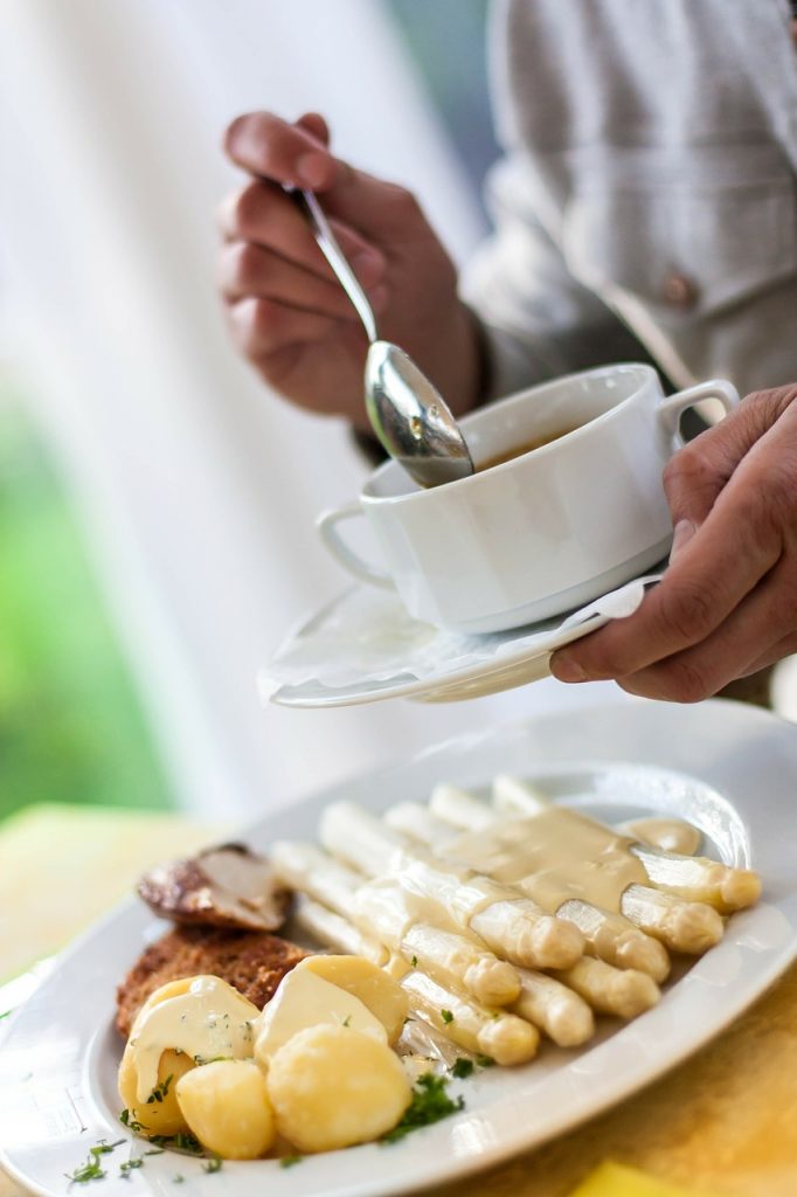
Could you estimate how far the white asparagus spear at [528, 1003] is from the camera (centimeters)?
64.6 centimeters
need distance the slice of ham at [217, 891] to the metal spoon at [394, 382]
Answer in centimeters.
21.7 centimeters
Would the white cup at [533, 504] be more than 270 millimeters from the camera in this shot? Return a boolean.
true
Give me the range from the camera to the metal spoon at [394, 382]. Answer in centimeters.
75.9 centimeters
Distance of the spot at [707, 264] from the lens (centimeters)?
102.9 centimeters
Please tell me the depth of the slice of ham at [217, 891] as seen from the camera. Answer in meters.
0.782 meters
